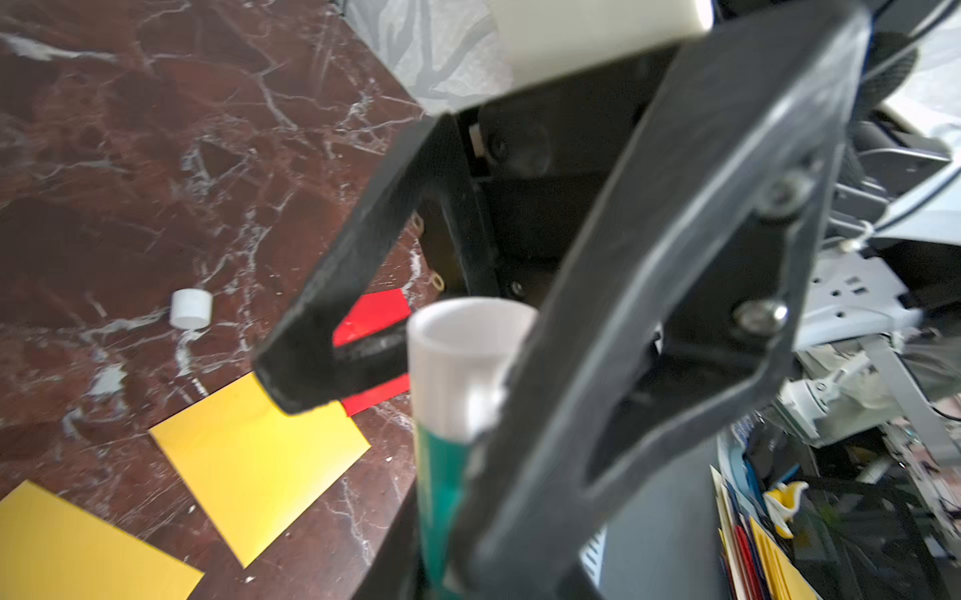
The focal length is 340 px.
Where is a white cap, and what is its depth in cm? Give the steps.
Pixel: (191, 303)
Endpoints: (189, 329), (193, 288)
Span in pixels = √((193 − 189)² + (329 − 288)²) = 41 px
True span ≈ 3.0 cm
Depth = focal length × true span ÷ span in pixels = 340 × 3.0 ÷ 41 = 24.9 cm
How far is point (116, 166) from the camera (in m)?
0.29
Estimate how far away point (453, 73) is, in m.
0.66
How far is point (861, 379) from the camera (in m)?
1.07
